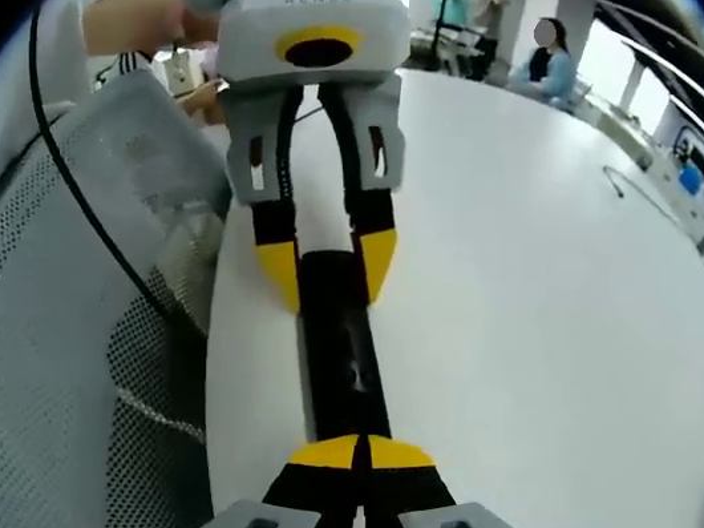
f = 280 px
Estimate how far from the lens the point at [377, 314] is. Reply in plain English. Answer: Maybe 6.8 inches.
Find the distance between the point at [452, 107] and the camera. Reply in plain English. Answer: Maybe 16.5 inches.
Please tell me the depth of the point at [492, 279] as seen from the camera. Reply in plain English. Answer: It's about 7.7 inches away.
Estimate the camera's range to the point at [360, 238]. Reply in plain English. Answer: It's 5.8 inches away.
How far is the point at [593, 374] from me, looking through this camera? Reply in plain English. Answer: It's roughly 5.8 inches from the lens.
